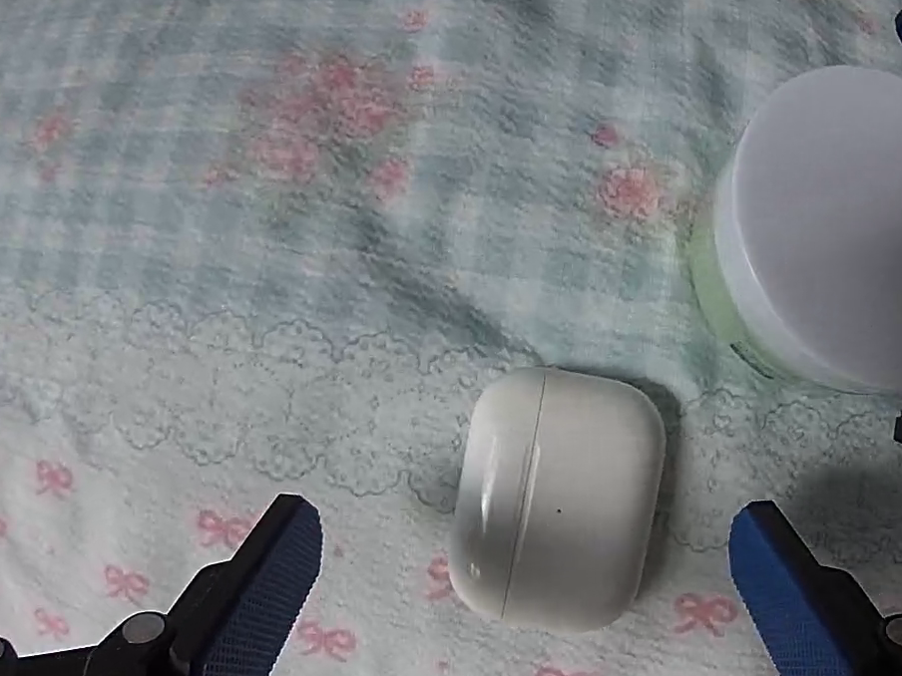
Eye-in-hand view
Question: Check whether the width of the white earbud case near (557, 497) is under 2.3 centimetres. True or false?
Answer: False.

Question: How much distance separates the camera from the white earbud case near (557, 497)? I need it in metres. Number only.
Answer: 0.126

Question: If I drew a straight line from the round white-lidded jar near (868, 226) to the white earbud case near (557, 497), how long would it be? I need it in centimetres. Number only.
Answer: 8.3

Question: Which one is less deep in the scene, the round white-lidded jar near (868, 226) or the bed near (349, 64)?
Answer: round white-lidded jar

